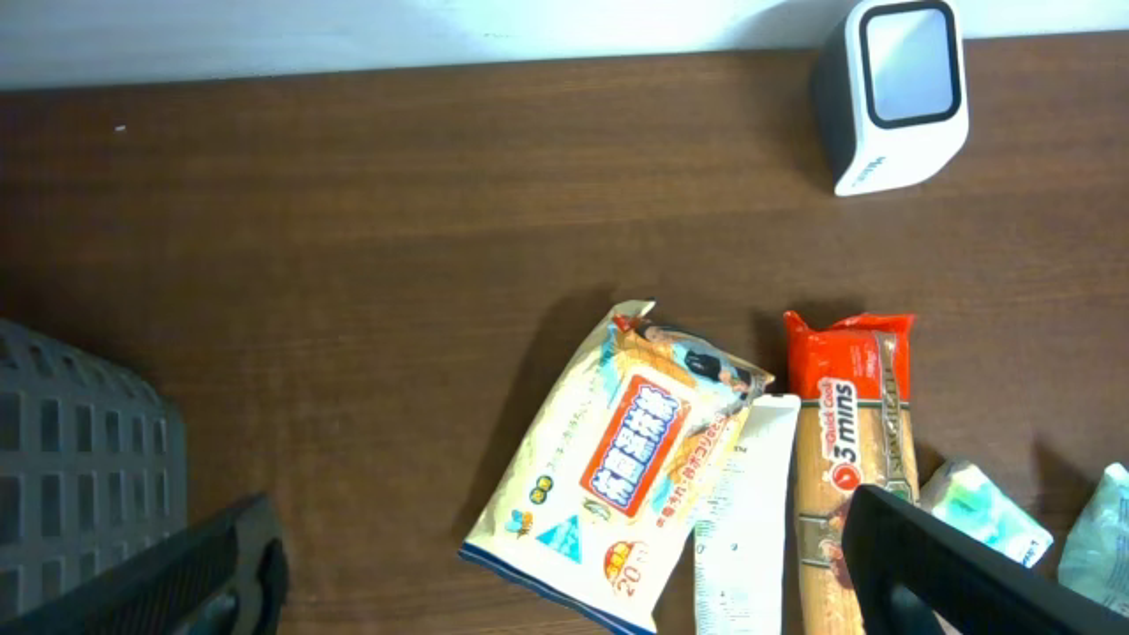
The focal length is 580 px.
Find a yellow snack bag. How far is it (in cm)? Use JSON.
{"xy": [586, 521], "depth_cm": 37.0}
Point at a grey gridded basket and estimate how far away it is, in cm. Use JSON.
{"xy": [92, 431], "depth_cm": 29.9}
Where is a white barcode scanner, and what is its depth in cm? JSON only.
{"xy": [888, 76], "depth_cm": 40.8}
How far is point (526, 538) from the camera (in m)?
0.371
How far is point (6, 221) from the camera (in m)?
0.429
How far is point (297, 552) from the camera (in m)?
0.385
